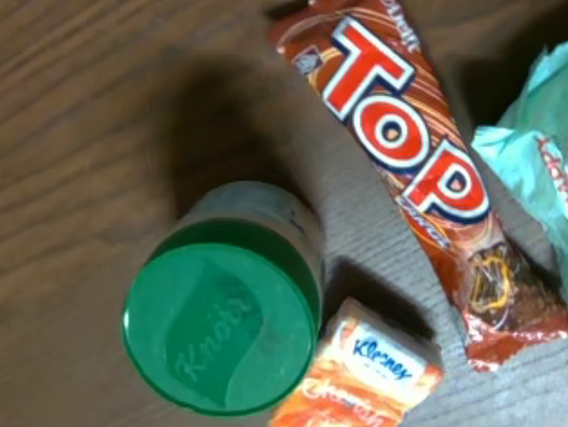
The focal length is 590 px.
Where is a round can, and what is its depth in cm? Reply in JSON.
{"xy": [223, 301], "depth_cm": 18.9}
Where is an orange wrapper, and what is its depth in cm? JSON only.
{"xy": [377, 373], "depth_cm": 25.3}
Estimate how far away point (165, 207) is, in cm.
26.7
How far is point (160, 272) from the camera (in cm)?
18.7
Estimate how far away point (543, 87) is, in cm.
21.5
